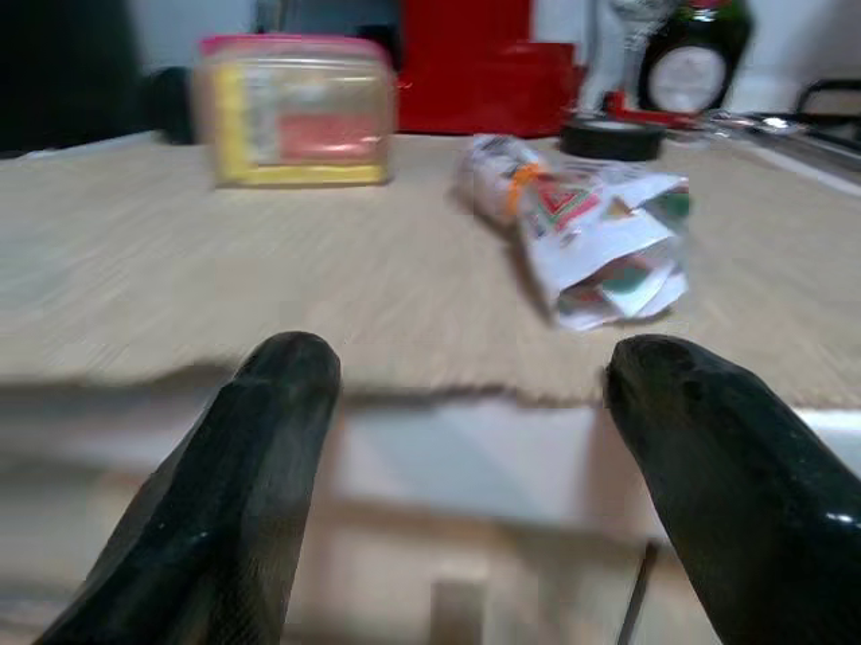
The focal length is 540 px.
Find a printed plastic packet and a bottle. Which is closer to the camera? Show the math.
Printed plastic packet: pixel (599, 225), depth: about 13.0 cm
Bottle: pixel (692, 57), depth: about 45.9 cm
Comparison: 13.0 < 45.9
Answer: printed plastic packet
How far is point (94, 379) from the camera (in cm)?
11.1
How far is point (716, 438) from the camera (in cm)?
6.8
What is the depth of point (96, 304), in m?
0.14
